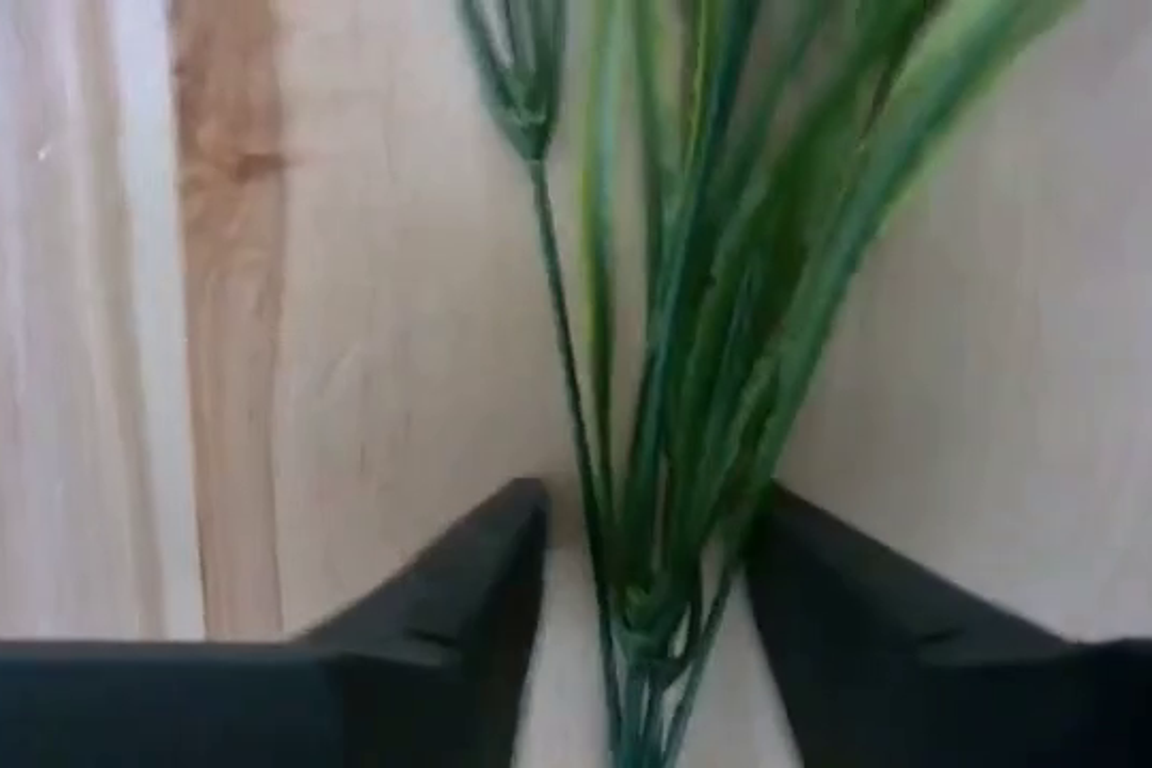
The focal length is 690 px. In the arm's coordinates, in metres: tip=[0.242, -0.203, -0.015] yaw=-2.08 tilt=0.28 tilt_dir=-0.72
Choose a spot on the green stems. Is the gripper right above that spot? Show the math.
Green stems: at (645, 491)
Going straight down, the gripper lands at: (651, 510)
Offset right in the image ≈ -0.001 m
Offset up in the image ≈ 0.004 m
Image right, in the arm's axes = (cos(yaw), sin(yaw)) = (cos(-2.08), sin(-2.08)) = (-0.487, -0.873)
Image up, in the arm's axes = (-sin(yaw), cos(yaw)) = (0.873, -0.487)
Move = offset right × image right + offset up × image up = -0.001 × (-0.487, -0.873) + 0.004 × (0.873, -0.487) = (0.004, -0.001) m
New position = tip + move = (0.242, -0.203) + (0.004, -0.001) = (0.246, -0.204) m
Length of the move = √(0.004² + (-0.001)²) = 0.004 m
Lined up (within 0.02 m)? 0.004 < 0.02, so yes
